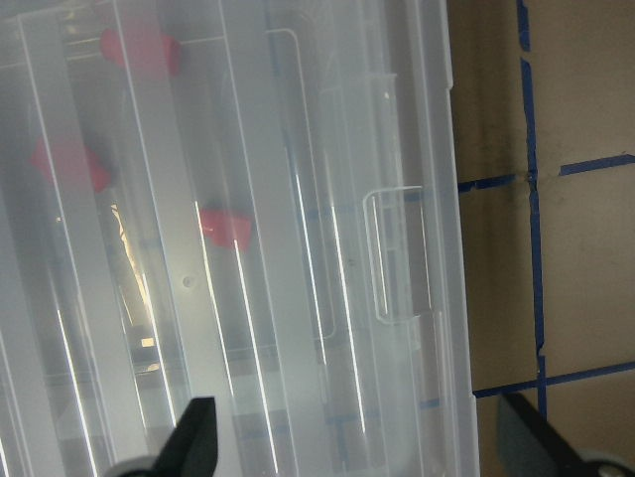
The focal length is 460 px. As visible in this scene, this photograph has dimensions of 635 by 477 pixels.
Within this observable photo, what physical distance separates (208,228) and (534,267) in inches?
13.44

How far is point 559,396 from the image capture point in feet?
1.742

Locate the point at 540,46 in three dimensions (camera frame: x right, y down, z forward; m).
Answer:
(0.207, -0.181, 0.437)

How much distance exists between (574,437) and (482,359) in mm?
164

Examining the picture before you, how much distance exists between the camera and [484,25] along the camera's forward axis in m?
0.430

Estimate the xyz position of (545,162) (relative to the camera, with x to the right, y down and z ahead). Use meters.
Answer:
(0.225, -0.074, 0.464)

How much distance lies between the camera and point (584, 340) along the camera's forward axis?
1.691 ft

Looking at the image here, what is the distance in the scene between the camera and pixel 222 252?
1.285ft

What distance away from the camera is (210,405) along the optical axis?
0.137 meters

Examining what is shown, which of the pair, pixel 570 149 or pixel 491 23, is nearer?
pixel 491 23

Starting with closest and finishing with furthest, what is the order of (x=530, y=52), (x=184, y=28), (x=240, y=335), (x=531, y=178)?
(x=184, y=28), (x=240, y=335), (x=530, y=52), (x=531, y=178)

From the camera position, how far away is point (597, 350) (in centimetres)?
52.0

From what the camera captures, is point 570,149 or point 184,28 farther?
point 570,149

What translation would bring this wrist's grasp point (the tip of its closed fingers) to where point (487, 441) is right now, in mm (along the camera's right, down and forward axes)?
(185, 185, 385)

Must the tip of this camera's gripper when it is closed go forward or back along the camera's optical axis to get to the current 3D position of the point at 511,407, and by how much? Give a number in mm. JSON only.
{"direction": "back", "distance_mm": 26}

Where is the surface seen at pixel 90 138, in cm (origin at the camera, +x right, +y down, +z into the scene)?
(-18.5, -7.7, 36.4)

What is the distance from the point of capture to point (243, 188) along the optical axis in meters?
0.384

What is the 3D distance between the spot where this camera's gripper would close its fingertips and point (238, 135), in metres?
0.271

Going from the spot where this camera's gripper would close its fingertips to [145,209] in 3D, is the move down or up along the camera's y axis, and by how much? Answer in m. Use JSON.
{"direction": "up", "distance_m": 0.082}

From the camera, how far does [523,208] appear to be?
474mm

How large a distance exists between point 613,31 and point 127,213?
0.478m

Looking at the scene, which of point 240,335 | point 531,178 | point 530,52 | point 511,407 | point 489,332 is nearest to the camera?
point 511,407

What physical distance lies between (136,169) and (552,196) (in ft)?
1.315

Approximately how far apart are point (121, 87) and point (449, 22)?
297 millimetres

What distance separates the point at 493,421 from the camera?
538 mm

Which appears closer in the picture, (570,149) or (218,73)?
(218,73)

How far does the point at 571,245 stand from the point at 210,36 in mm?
410
